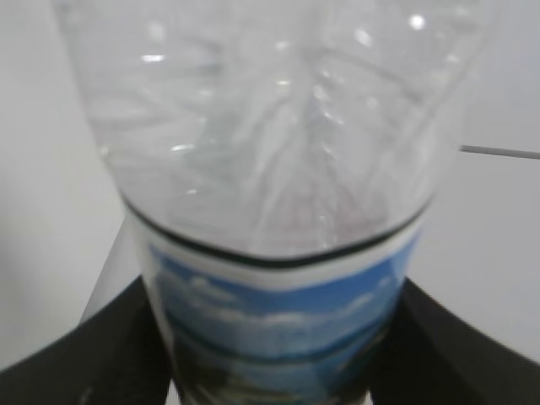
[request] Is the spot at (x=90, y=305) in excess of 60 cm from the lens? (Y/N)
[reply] N
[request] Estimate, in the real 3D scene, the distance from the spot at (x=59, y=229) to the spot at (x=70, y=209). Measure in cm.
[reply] 1.8 cm
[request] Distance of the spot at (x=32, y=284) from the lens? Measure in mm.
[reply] 287 mm
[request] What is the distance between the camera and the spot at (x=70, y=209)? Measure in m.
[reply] 0.317 m
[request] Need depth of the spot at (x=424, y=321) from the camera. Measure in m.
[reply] 0.079 m
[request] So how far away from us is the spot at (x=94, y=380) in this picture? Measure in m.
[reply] 0.063 m
